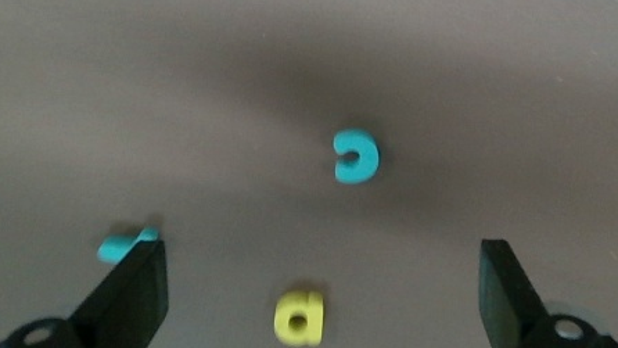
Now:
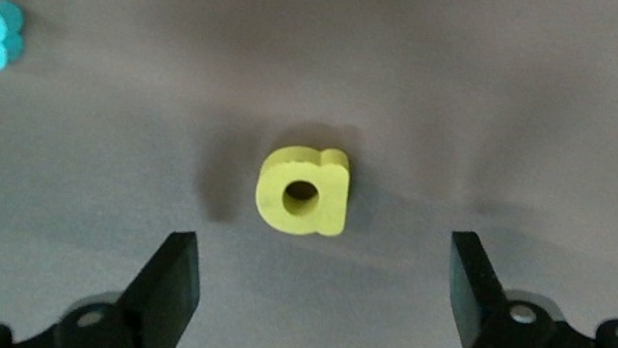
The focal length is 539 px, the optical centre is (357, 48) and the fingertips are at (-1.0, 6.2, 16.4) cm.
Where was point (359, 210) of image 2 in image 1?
[330, 328]
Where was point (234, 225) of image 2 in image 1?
[261, 342]
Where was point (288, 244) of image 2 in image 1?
out of view
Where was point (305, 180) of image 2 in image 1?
[300, 313]
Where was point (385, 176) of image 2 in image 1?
[345, 306]
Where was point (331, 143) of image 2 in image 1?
[313, 288]
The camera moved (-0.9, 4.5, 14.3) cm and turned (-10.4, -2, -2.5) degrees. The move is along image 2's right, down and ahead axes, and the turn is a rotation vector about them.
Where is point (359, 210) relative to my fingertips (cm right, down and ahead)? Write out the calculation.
In image 1: (330, 328)
Lens distortion: small, but the point shifts too little to triangulate reliably
Estimated depth ≈ 15.7 cm
Right of the camera = (x - centre x) · depth / focal length = (359 - 357) · 15.7 / 539 = 0.1 cm
Down from the camera = (y - centre y) · depth / focal length = (210 - 48) · 15.7 / 539 = 4.7 cm
Offset = (right, down, depth) - fingertips = (0.1, 4.7, 15.7) - (-1.0, 6.2, 16.4) = (1.1, -1.5, -0.7) cm
If I closed now, would that point be between the fingertips? maybe
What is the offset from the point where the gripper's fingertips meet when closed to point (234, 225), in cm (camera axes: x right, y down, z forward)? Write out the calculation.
In image 1: (261, 342)
Lens distortion: small
Corrected for the turn = (261, 342) rotated by (10.4, 2, 2.5) degrees = (277, 221)
Disparity in x = 277 - 234 = 43 px
Pixels from centre = 277 - 357 = -80 px
Depth = (focal length · move right - pixels from centre · move ahead) / disparity = (539 · (-0.9) - (-80) · 14.3) / 43 = (-485.1 - (-1144)) / 43 = 658.9 / 43 = 15.3 cm
Right of the camera = (x - centre x) · depth / focal length = (234 - 357) · 15.3 / 539 = -3.5 cm
Down from the camera = (y - centre y) · depth / focal length = (225 - 48) · 15.3 / 539 = 5.0 cm
Offset = (right, down, depth) - fingertips = (-3.5, 5.0, 15.3) - (-1.0, 6.2, 16.4) = (-2.5, -1.2, -1.1) cm
If I closed now, would that point be between the fingertips? maybe
